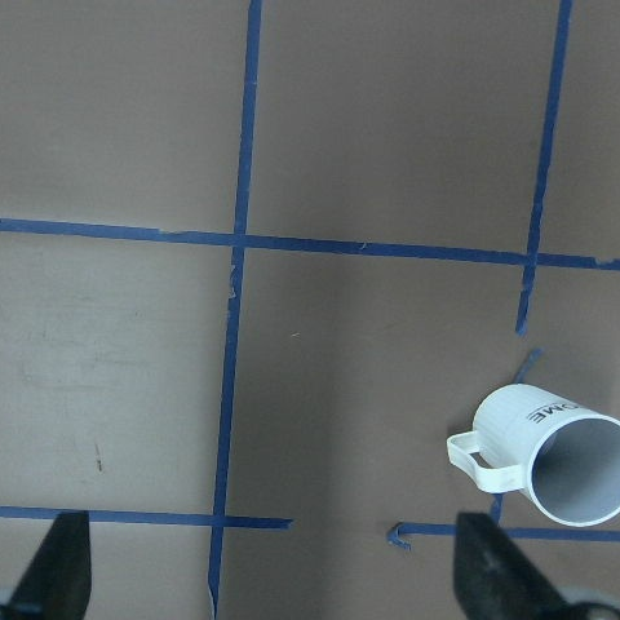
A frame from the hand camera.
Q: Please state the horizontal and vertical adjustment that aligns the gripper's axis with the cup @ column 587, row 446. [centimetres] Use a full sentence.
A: The alignment correction needed for the cup @ column 587, row 446 in the tool frame is 26.5 cm to the right and 7.9 cm down.
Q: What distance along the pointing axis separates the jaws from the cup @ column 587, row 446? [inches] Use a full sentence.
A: For the fingertips to be even with the cup @ column 587, row 446, the arm must advance 11.5 in.
